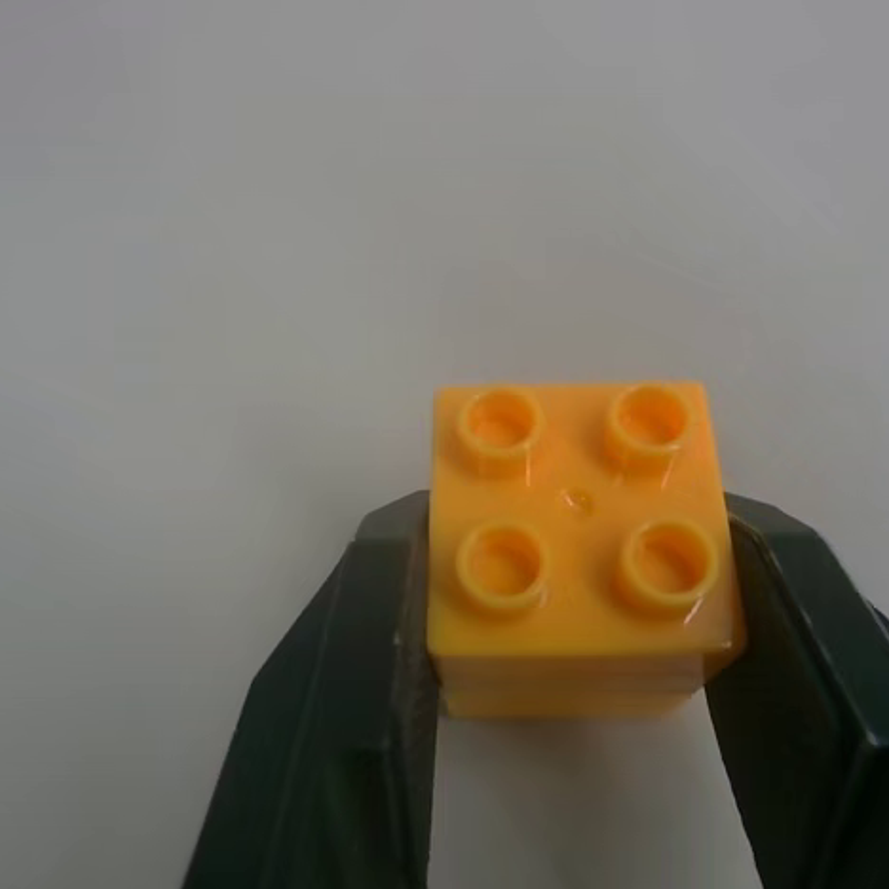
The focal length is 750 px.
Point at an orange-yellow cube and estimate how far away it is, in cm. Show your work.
Pixel: (582, 574)
Edges: (430, 551), (731, 547)
Apparent size = sqrt((731 - 430)^2 + (551 - 547)^2) = 301 px
Real size: about 3.2 cm
Distance from the camera = focal length * real size / apparent size = 750 * 3.2 / 301 = 8.0 cm
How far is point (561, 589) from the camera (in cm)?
7.7
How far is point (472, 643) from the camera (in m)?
0.07
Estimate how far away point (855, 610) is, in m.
0.07
